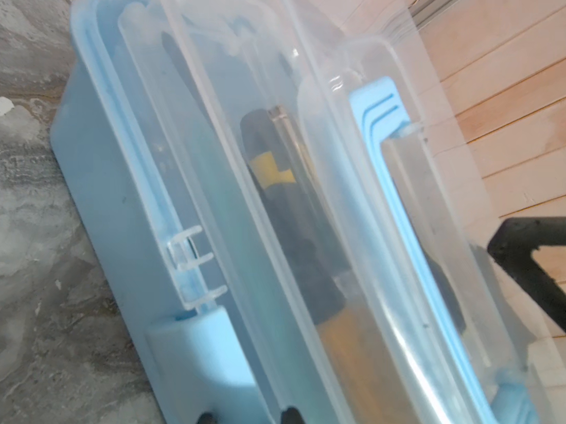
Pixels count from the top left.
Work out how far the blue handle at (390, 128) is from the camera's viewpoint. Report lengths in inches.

4.5in, roughly.

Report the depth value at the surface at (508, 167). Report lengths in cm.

It's 63.9cm away.

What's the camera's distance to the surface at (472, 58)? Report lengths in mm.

It's 688mm away.

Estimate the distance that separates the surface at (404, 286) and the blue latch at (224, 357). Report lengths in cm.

5.2cm or so.

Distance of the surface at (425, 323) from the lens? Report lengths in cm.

Somewhere near 8.8cm.

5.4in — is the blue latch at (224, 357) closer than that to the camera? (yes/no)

yes

